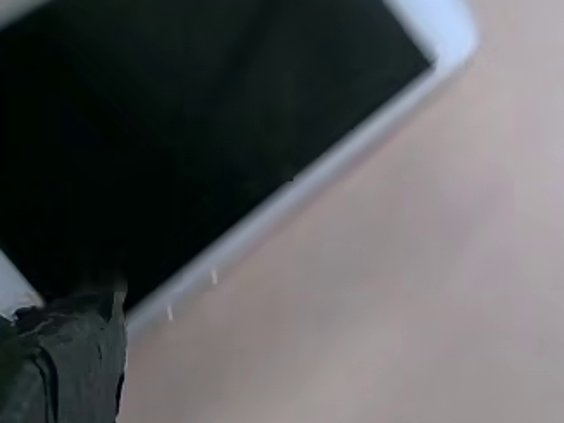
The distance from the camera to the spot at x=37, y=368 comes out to 68 mm.
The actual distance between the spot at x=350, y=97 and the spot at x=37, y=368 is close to 85 mm.
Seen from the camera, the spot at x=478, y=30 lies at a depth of 154 mm.
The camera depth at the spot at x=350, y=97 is 134 mm.
